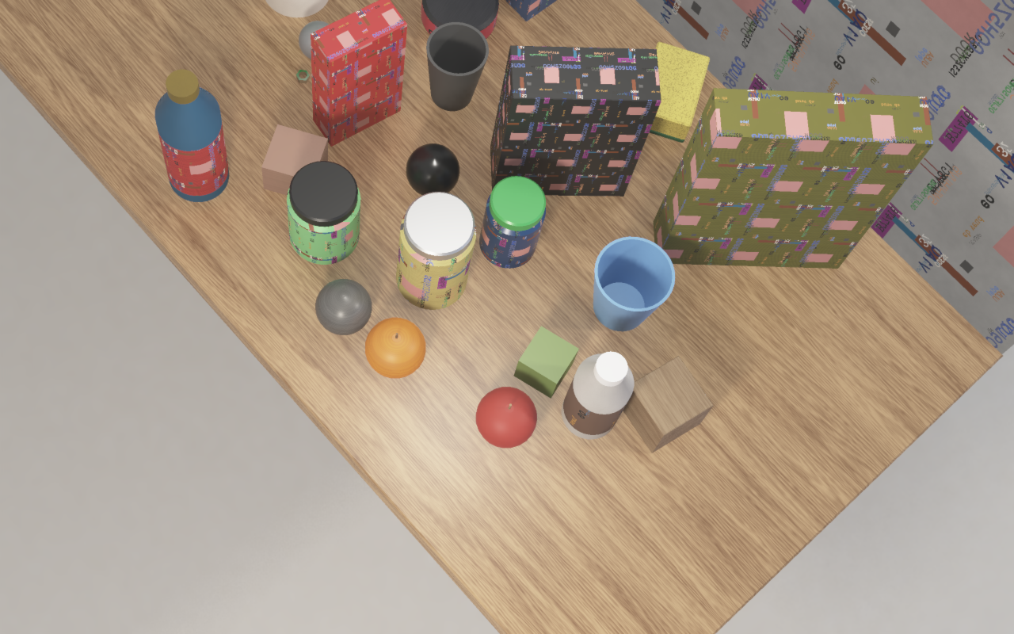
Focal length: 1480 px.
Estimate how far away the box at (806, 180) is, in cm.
141.5
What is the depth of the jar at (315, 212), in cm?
141.9
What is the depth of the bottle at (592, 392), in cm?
140.2
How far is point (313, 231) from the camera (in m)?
1.455
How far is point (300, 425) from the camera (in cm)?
214.9
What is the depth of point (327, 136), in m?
1.577
